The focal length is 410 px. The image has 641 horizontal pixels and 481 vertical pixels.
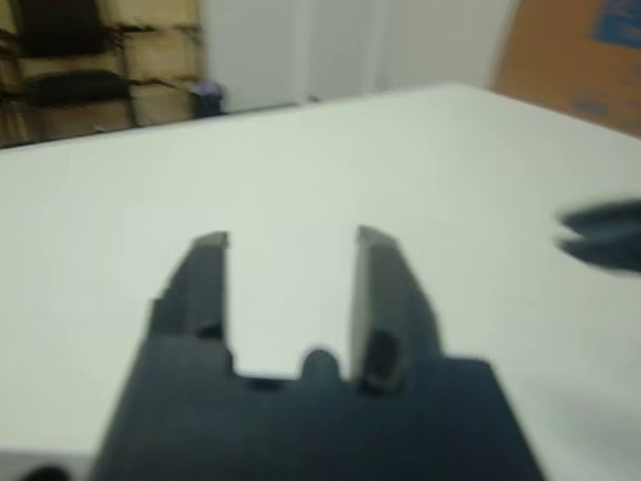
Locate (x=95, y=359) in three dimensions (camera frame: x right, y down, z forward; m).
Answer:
(-0.141, 0.074, 0.240)

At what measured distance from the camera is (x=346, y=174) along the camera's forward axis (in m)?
0.522

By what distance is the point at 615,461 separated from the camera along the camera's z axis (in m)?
0.205

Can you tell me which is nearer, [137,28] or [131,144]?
[131,144]

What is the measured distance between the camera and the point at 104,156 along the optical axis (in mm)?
514

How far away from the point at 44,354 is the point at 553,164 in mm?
629

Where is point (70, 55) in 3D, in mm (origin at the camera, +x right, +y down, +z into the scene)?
(-1307, -968, 2113)

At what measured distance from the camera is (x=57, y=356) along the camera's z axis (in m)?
0.240

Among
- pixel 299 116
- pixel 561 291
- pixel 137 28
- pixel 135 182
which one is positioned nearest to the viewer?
pixel 561 291

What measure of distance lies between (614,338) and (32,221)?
0.494 metres

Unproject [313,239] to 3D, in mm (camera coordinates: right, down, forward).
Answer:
(-7, -1, 383)

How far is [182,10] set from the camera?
8.585ft

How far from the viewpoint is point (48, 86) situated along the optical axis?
194.8 cm

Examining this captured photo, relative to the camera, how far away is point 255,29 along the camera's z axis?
9.136ft

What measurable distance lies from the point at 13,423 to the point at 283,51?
3023 millimetres

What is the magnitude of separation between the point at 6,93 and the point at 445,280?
252.3cm

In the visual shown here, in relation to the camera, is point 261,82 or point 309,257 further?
point 261,82

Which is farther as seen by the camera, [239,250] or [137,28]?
[137,28]

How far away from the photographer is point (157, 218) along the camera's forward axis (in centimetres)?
39.3

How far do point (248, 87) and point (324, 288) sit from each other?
291.8 cm

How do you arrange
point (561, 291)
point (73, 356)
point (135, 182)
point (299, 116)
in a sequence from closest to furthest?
point (73, 356)
point (561, 291)
point (135, 182)
point (299, 116)

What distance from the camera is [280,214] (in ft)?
1.383

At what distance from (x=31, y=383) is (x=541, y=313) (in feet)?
1.122
